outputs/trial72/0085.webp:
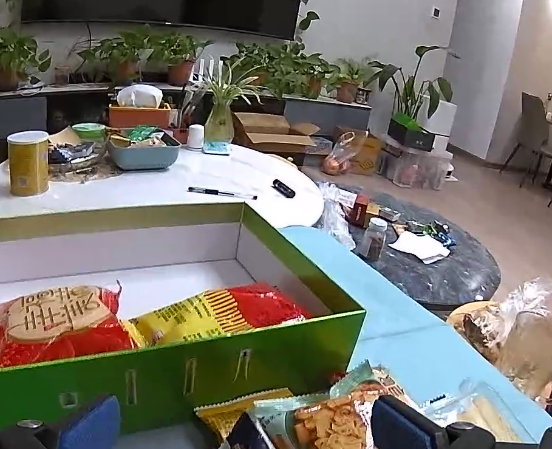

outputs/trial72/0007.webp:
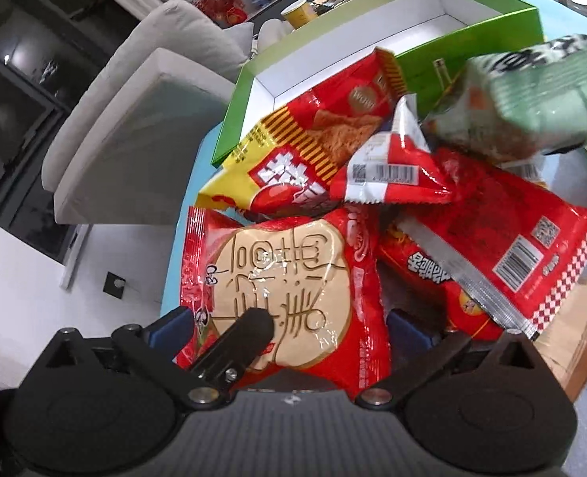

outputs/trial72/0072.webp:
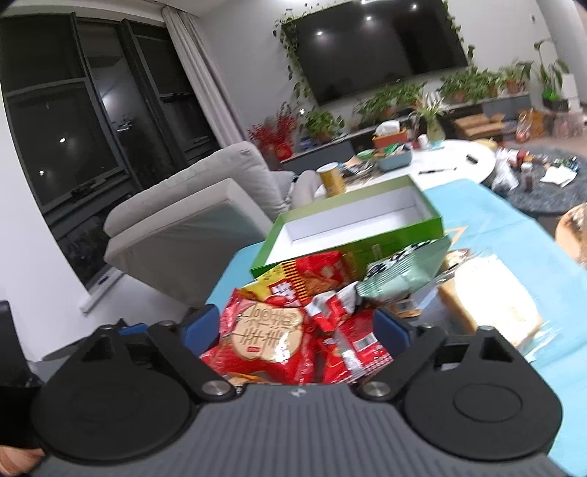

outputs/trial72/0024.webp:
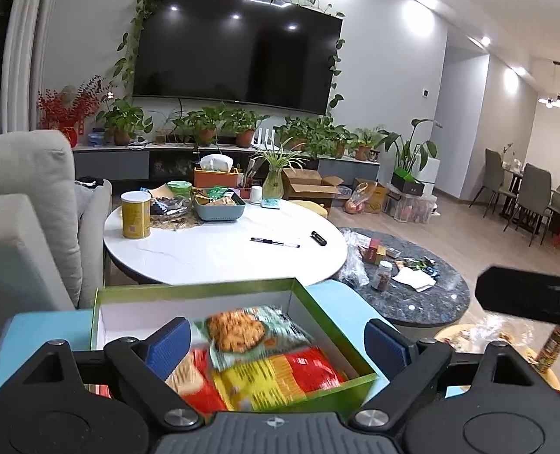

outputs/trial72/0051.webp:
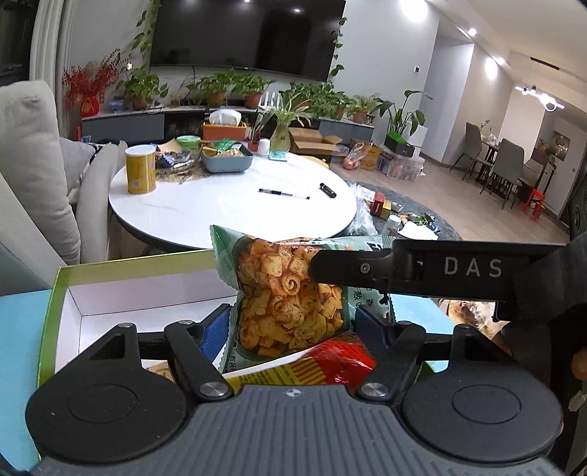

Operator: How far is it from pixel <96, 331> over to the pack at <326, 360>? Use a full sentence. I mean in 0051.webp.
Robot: From pixel <96, 331> to the pack at <326, 360> it is 215mm.
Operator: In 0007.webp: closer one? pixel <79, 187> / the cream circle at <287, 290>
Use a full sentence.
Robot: Comparing pixel <79, 187> and the cream circle at <287, 290>, the smaller distance from the camera belongs to the cream circle at <287, 290>.
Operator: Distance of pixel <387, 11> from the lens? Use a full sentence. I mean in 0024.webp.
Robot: Pixel <387, 11> lies at roughly 2503mm from the camera.
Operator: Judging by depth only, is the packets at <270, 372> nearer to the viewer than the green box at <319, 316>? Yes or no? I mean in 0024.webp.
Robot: Yes
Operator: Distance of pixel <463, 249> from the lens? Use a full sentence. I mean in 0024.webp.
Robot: Along the camera's viewing axis, pixel <463, 249> is 2481mm out.
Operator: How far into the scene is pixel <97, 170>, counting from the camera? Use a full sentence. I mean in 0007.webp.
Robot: The depth of pixel <97, 170> is 476mm.
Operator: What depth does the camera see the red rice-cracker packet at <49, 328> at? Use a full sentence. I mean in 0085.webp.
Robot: By my estimate, the red rice-cracker packet at <49, 328> is 240mm from the camera.
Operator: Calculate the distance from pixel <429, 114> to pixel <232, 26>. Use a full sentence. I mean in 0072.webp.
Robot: The actual distance between pixel <429, 114> and pixel <232, 26> is close to 2131mm.
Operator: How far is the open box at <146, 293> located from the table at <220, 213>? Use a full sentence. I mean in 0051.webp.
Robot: Between the open box at <146, 293> and the table at <220, 213>, the distance is 404mm.
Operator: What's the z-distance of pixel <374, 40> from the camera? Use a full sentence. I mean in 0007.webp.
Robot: By my estimate, pixel <374, 40> is 302mm from the camera.
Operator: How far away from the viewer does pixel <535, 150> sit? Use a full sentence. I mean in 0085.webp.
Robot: Seen from the camera, pixel <535, 150> lies at a depth of 3911mm.
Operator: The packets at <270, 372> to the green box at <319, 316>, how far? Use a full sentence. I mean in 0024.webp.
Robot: As the crow flies, the packets at <270, 372> to the green box at <319, 316> is 108mm.
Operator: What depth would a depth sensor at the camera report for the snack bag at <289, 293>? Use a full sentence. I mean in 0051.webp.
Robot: Measured from the camera, the snack bag at <289, 293> is 135mm away.
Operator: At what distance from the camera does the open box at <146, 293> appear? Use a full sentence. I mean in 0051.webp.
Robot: Measured from the camera, the open box at <146, 293> is 232mm away.
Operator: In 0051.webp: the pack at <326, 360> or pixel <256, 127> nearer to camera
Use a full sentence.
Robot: Of the two, the pack at <326, 360> and pixel <256, 127>, the one nearest the camera is the pack at <326, 360>.
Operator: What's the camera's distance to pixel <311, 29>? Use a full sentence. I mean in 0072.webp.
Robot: Relative to the camera, pixel <311, 29> sits at a depth of 1881mm.
